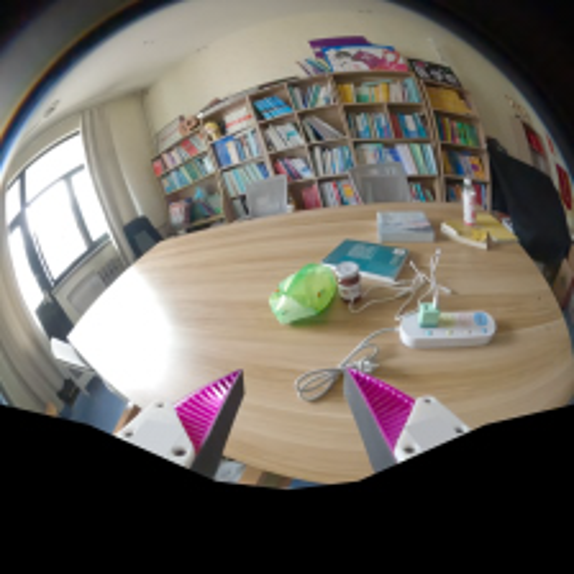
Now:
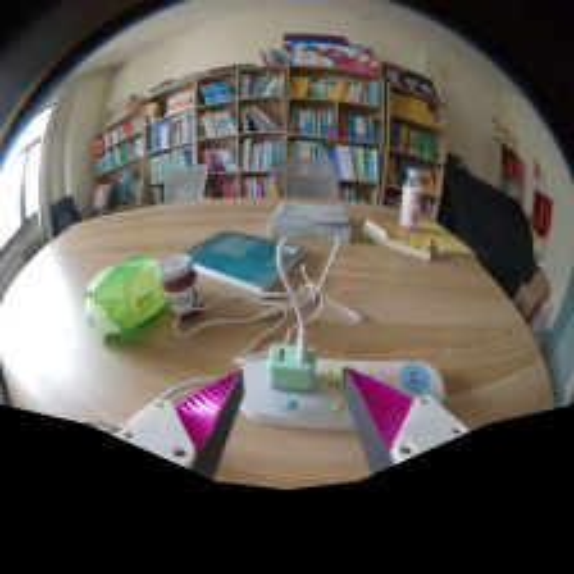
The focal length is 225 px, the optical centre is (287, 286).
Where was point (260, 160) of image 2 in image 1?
[332, 165]
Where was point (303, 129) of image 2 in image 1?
[363, 133]
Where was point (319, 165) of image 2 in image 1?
[386, 166]
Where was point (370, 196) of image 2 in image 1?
[433, 186]
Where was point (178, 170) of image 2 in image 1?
[256, 182]
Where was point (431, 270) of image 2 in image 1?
[488, 257]
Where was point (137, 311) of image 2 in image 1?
[318, 300]
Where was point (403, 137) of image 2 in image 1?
[448, 128]
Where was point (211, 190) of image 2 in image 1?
[292, 198]
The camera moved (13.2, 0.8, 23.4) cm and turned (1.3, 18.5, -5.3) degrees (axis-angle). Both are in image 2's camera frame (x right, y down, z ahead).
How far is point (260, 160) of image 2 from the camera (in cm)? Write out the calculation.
In image 1: (332, 165)
Lens distortion: too large to triangulate
Depth by eye ≈ 161.1 cm
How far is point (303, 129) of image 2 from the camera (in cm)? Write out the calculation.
In image 1: (363, 133)
Lens distortion: too large to triangulate
Depth by eye ≈ 146.0 cm
